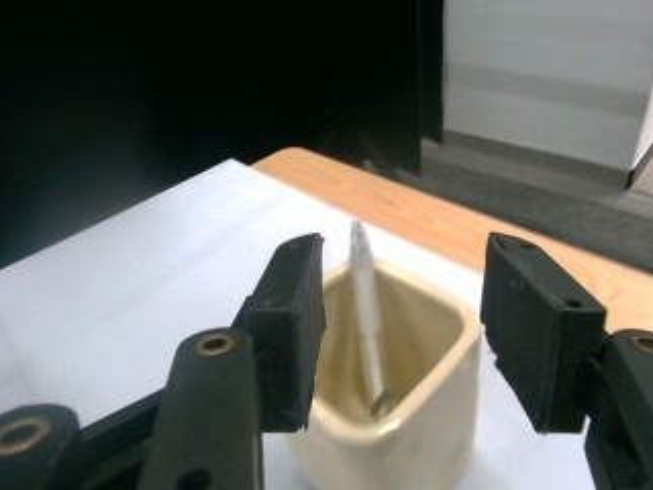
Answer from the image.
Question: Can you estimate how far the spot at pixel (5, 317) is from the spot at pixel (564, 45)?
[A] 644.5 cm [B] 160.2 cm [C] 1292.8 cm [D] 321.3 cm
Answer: B

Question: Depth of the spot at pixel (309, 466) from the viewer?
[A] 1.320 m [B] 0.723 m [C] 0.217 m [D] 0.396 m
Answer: C

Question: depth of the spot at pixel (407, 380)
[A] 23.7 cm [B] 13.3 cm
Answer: A

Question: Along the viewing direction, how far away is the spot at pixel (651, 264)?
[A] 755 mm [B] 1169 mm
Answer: B

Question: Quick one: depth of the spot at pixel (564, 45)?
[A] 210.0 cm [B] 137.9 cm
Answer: B

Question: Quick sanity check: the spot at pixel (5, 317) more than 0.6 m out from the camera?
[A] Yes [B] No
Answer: B

